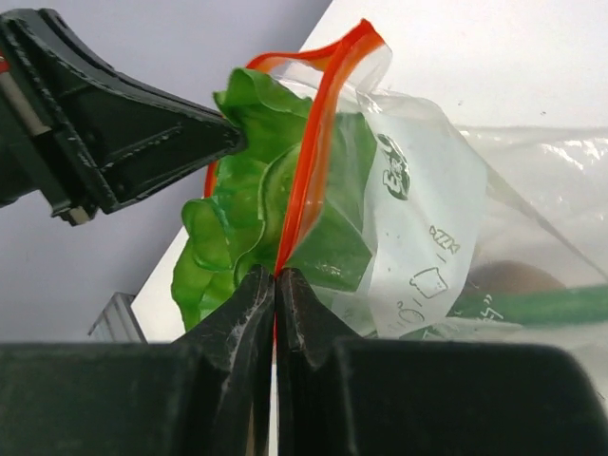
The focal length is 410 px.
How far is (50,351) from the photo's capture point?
32 millimetres

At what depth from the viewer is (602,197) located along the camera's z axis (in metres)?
0.30

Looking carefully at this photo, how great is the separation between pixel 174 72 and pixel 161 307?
0.33m

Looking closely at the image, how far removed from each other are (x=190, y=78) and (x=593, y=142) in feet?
1.54

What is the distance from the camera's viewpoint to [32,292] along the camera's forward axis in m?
0.57

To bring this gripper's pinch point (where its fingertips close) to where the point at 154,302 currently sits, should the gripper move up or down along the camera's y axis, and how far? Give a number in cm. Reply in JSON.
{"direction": "down", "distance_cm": 9.3}

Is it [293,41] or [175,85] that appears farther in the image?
[293,41]

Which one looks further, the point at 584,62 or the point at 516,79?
the point at 516,79

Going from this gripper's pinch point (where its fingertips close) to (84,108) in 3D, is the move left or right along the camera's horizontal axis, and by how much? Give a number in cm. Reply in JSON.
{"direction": "left", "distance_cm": 9.6}

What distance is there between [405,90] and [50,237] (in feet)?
1.64

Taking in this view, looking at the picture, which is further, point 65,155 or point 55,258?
point 55,258

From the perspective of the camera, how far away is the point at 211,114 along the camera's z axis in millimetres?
222

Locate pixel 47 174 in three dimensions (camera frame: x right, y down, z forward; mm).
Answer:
(-121, -25, 186)

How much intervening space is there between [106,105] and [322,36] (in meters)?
0.45

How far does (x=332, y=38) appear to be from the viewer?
1.830 ft

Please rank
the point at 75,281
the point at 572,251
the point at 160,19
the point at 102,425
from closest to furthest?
the point at 102,425 < the point at 572,251 < the point at 160,19 < the point at 75,281

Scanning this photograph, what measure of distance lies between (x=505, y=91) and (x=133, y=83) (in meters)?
0.33

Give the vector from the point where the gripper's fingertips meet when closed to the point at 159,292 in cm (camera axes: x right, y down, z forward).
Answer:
(-20.4, 7.7, 44.5)

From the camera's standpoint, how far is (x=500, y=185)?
0.34 meters

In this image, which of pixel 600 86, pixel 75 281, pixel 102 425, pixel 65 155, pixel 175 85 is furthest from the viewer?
pixel 75 281

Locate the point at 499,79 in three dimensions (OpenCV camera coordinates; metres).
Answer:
(0.182, -0.139, 0.390)

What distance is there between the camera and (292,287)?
117 mm

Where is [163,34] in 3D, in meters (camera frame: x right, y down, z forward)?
(-0.181, -0.250, 0.516)

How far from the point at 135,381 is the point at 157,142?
0.20 meters

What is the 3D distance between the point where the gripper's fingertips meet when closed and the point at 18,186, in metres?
0.15

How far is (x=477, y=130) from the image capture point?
1.255ft

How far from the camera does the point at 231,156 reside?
8.62 inches
